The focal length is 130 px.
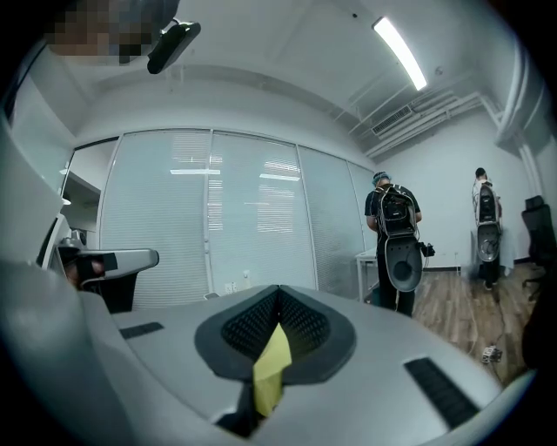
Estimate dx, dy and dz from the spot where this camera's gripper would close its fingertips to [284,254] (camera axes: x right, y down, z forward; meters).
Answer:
(0.059, 0.280, 1.150)

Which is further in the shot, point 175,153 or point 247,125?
point 247,125

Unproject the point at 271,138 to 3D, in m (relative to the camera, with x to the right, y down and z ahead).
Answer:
(-0.093, -1.000, 1.427)

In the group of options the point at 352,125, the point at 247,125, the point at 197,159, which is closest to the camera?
the point at 197,159

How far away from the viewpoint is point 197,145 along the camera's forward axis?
1.080m

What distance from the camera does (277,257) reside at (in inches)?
48.10

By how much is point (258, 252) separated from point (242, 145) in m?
1.126

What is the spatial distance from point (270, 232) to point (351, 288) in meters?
1.438

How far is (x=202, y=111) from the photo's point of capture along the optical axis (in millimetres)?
1134

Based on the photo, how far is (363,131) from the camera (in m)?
2.262

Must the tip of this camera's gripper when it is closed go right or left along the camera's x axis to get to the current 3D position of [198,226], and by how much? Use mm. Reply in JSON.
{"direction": "left", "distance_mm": 659}

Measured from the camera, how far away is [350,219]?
177.5 centimetres

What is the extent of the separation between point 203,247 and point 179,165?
78.4 centimetres

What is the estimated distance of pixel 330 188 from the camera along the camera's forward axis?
1.704 m

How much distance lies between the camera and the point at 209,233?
1016mm

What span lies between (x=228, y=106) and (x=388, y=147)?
2.991 metres

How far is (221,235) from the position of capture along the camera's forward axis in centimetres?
105.5

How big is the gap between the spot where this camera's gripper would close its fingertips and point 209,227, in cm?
108.4

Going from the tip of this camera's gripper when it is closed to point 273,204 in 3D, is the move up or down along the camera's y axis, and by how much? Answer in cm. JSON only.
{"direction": "up", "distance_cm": 22.0}

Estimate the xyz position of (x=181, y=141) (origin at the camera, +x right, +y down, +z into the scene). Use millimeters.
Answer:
(-975, -794, 1012)

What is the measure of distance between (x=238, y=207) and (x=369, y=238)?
2079mm

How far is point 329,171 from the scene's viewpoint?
5.813ft

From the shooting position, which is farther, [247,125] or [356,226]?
[356,226]

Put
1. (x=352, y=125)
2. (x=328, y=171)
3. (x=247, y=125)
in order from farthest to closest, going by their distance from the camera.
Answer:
(x=352, y=125), (x=328, y=171), (x=247, y=125)

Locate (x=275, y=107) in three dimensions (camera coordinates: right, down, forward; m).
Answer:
(-0.050, -1.683, 1.587)

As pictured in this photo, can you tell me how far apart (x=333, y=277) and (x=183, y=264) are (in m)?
1.599

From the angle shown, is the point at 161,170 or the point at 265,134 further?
the point at 265,134
